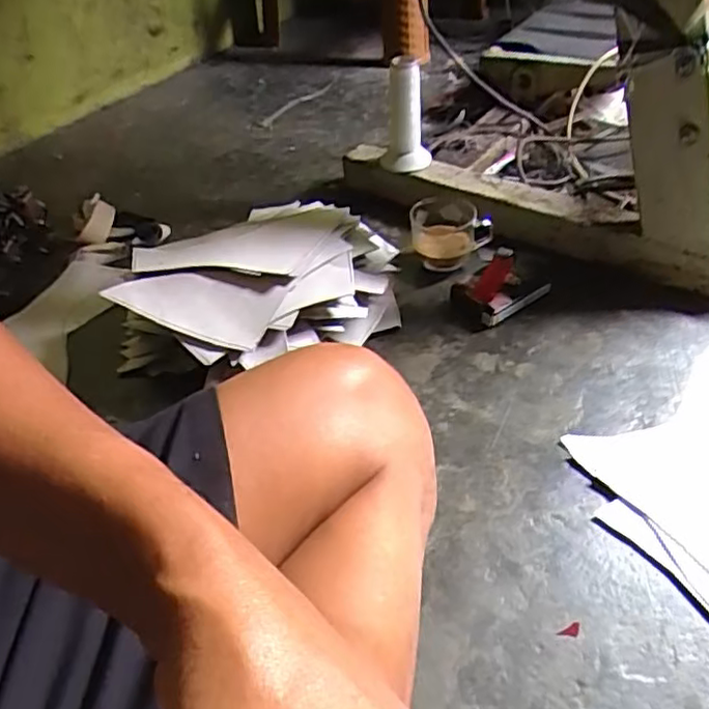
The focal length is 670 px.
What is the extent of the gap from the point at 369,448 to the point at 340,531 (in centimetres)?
5.1

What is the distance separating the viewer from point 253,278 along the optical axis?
0.61 m

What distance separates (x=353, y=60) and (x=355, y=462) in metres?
1.17

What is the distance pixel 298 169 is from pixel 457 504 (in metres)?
0.62

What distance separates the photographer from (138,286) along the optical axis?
0.61m

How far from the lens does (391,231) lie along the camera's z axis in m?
0.84

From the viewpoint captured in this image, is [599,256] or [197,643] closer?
[197,643]

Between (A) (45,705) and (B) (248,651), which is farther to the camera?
(A) (45,705)

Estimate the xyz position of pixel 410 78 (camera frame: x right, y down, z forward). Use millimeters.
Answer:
(66, -322, 784)

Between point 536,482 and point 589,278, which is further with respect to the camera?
point 589,278

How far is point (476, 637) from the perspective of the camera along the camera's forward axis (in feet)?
1.53

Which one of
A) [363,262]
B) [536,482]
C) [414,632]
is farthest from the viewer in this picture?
[363,262]

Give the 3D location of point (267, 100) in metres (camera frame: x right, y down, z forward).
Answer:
(-0.150, -0.442, 1.169)

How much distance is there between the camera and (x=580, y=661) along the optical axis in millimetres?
450

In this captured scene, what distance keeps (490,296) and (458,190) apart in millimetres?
196

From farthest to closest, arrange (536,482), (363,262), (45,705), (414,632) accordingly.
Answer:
(363,262) → (536,482) → (414,632) → (45,705)

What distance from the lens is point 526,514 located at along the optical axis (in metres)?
0.53

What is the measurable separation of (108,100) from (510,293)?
2.694 ft

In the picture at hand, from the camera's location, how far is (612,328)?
68.9cm

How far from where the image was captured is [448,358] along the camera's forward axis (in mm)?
671

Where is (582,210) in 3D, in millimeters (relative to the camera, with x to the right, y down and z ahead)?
(258, -163, 763)

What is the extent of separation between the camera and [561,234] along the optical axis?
2.472 ft

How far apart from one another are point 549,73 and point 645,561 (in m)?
0.78
